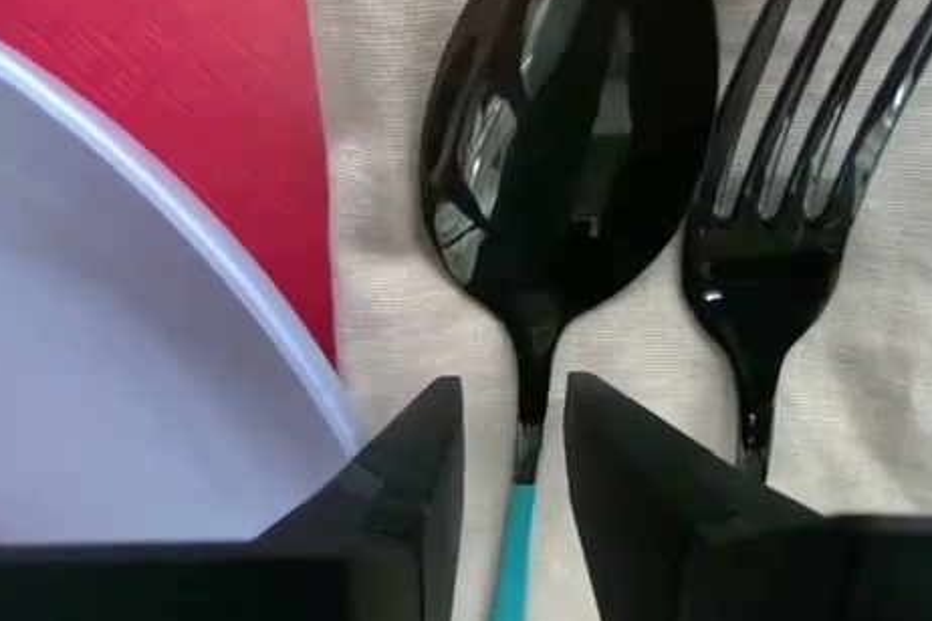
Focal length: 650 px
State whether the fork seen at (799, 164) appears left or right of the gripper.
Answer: right
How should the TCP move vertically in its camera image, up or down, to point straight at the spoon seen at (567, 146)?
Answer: up
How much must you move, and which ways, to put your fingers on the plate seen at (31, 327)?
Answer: left 3.6 inches, then up 0.2 inches, then forward 0.7 inches
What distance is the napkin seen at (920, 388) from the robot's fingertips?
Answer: 2.6 inches
